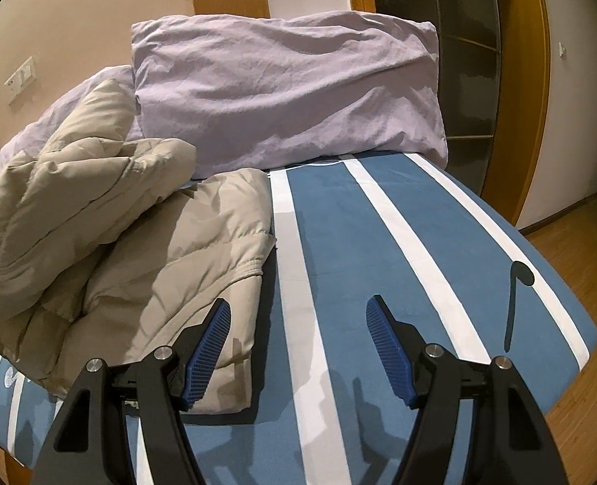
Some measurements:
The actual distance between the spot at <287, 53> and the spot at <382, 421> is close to 51.4 centimeters.
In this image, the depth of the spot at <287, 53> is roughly 36.1 centimeters.
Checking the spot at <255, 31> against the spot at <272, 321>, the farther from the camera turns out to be the spot at <255, 31>.
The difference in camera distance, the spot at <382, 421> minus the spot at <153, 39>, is -17.5 centimeters.
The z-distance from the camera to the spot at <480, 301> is 18.7 centimeters.
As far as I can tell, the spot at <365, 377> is 16.2 centimeters from the camera.
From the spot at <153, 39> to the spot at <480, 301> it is 63.9 centimeters.
